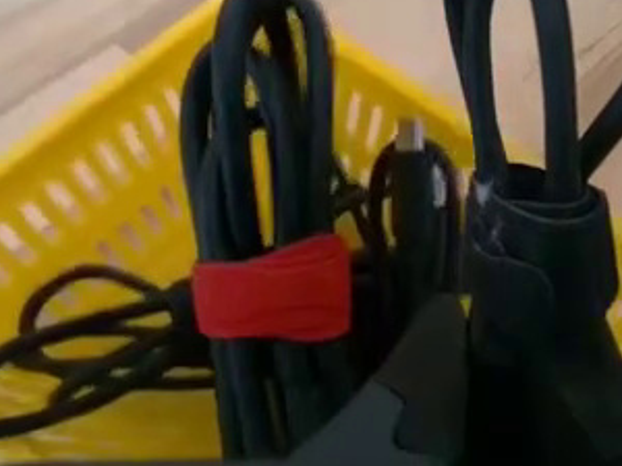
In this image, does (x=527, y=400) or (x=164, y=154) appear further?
(x=164, y=154)

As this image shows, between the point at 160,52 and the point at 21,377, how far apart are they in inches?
2.99

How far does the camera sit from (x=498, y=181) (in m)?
0.090

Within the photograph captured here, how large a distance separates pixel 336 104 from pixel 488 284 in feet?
0.327

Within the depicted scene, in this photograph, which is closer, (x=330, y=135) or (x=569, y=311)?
(x=569, y=311)

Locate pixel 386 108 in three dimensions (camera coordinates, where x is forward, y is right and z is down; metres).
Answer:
(0.165, 0.019, -0.031)

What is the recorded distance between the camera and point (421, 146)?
13.5 cm

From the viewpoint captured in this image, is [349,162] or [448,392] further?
[349,162]

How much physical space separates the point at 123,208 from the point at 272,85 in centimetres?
7.0

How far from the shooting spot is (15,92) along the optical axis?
0.235 meters

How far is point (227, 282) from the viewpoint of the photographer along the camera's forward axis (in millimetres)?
122

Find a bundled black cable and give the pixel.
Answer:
[538, 230]

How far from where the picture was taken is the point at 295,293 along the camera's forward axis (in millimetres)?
122

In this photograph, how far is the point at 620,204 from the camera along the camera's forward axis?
20.6 cm

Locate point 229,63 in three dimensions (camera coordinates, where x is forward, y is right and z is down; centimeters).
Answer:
(12.1, -1.4, -3.0)

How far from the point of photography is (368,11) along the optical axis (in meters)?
0.247

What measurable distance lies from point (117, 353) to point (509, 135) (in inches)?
5.66

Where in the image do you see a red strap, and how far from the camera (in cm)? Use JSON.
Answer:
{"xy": [268, 286], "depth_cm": 12.2}

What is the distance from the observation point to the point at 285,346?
0.125 m
